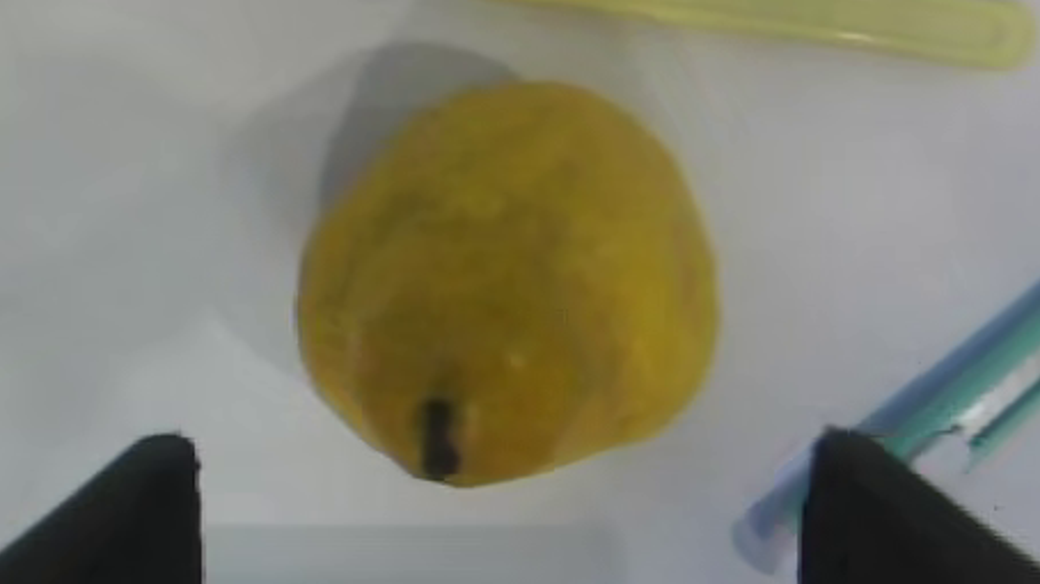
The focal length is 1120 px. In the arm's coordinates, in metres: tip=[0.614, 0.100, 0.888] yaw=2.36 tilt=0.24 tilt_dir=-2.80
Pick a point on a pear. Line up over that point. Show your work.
Pear: at (507, 285)
Going straight down, the gripper lands at: (480, 435)
Error right in the image ~ 0.005 m
Error up in the image ~ 0.016 m
Image right, in the arm's axes = (cos(yaw), sin(yaw)) = (cos(2.36), sin(2.36)) = (-0.710, 0.704)
Image up, in the arm's axes = (-sin(yaw), cos(yaw)) = (-0.704, -0.710)
Move = error right * image right + error up * image up = 0.005 * (-0.710, 0.704) + 0.016 * (-0.704, -0.710) = (-0.015, -0.008) m
Goal = tip + move = (0.614, 0.100) + (-0.015, -0.008) = (0.599, 0.092) m
Length of the move = sqrt((-0.015)**2 + (-0.008)**2) = 0.017 m
Lined up before the move (within 0.02 m)? 0.017 < 0.02, so yes
